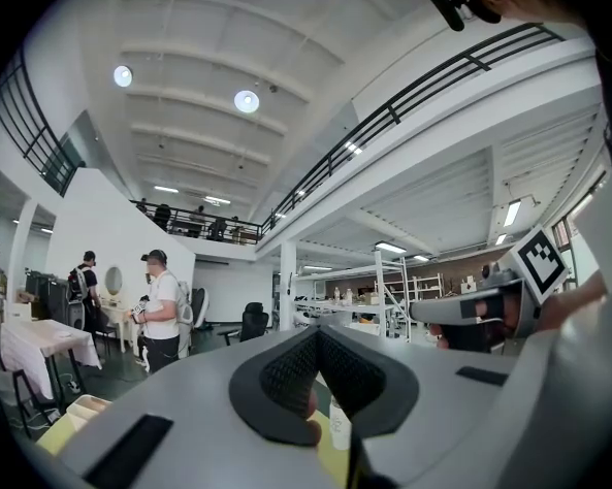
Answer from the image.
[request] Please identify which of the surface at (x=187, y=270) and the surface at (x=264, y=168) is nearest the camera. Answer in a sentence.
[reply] Of the surface at (x=187, y=270) and the surface at (x=264, y=168), the shallower in depth is the surface at (x=187, y=270).
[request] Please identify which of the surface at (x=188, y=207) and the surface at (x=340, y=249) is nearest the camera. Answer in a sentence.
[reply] Checking the surface at (x=188, y=207) against the surface at (x=340, y=249), the one with less depth is the surface at (x=340, y=249).
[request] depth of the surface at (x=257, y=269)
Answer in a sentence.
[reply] The depth of the surface at (x=257, y=269) is 6.0 m.
